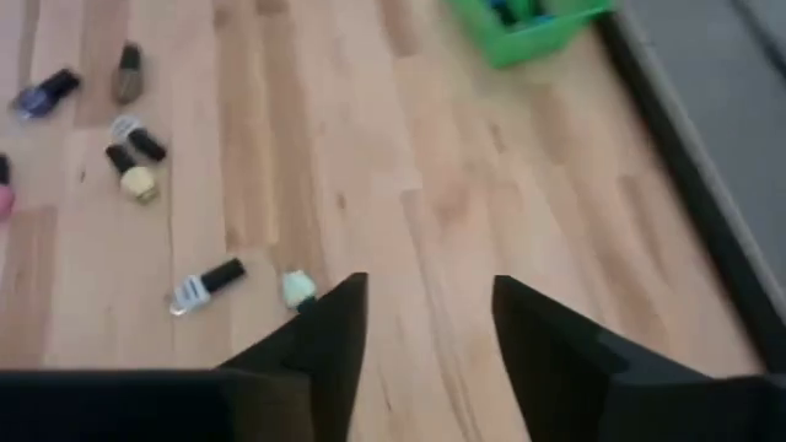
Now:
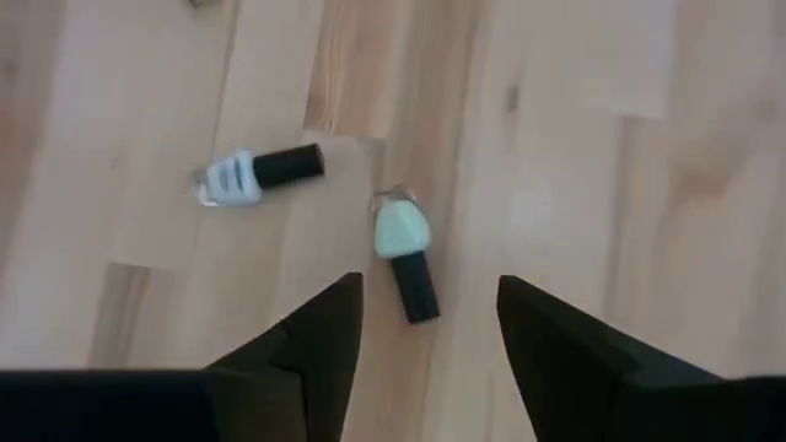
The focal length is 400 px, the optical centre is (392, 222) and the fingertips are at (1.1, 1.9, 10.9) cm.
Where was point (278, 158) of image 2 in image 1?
[215, 272]
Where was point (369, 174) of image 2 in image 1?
[271, 264]
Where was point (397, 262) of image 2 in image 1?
[300, 306]
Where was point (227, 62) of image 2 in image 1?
[170, 226]
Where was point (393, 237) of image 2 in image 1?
[294, 294]
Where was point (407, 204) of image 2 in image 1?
[297, 273]
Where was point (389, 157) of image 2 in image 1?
[281, 251]
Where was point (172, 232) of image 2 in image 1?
[157, 339]
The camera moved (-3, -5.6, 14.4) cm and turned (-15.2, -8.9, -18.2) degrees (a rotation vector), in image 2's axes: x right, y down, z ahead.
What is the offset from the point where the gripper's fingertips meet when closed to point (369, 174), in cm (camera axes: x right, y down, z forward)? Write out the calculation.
Same point in image 1: (271, 264)
Lens distortion: small
With the camera's turn undone = (271, 264) rotated by (15.2, 8.9, 18.2) degrees = (344, 129)
Parallax in y = 129 - 174 = -45 px
Pixels from centre = 129 - 222 = -93 px
Depth = (focal length * move down - pixels from centre * move ahead) / parallax = (400 * (-5.6) - (-93) * 14.4) / (-45) = (-2240 - (-1339.2)) / (-45) = -900.8 / (-45) = 20.0 cm
Right of the camera = (x - centre x) * depth / focal length = (369 - 392) * 20.0 / 400 = -1.1 cm
Down from the camera = (y - centre y) * depth / focal length = (174 - 222) * 20.0 / 400 = -2.4 cm
Offset = (right, down, depth) - fingertips = (-1.1, -2.4, 20.0) - (1.1, 1.9, 10.9) = (-2.2, -4.3, 9.1) cm
Between the fingers? no
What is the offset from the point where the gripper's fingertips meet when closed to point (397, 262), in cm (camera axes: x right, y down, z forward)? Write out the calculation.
Same point in image 1: (300, 306)
Lens distortion: small
With the camera's turn undone = (300, 306) rotated by (15.2, 8.9, 18.2) degrees = (359, 177)
Parallax in y = 177 - 262 = -85 px
Pixels from centre = 177 - 222 = -45 px
Depth = (focal length * move down - pixels from centre * move ahead) / parallax = (400 * (-5.6) - (-45) * 14.4) / (-85) = (-2240 - (-648)) / (-85) = -1592 / (-85) = 18.7 cm
Right of the camera = (x - centre x) * depth / focal length = (397 - 392) * 18.7 / 400 = 0.2 cm
Down from the camera = (y - centre y) * depth / focal length = (262 - 222) * 18.7 / 400 = 1.9 cm
Offset = (right, down, depth) - fingertips = (0.2, 1.9, 18.7) - (1.1, 1.9, 10.9) = (-0.9, 0.0, 7.8) cm
Between the fingers? no
